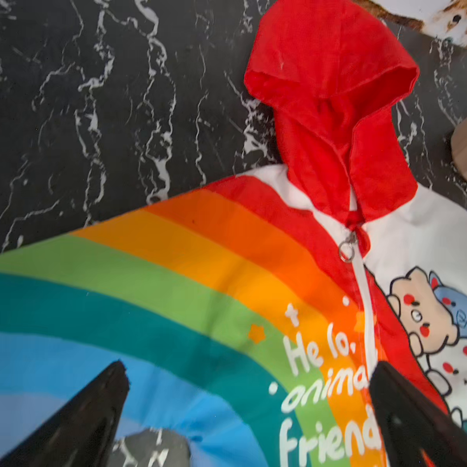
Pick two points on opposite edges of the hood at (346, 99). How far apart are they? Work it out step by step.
Real size ≈ 15.8 cm
Opposite edges: (276, 133), (417, 67)
Apparent size = sqrt((417 - 276)^2 + (133 - 67)^2) = 156 px
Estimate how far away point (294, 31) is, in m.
0.283
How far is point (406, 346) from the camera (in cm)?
27.7
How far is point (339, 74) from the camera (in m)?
0.300
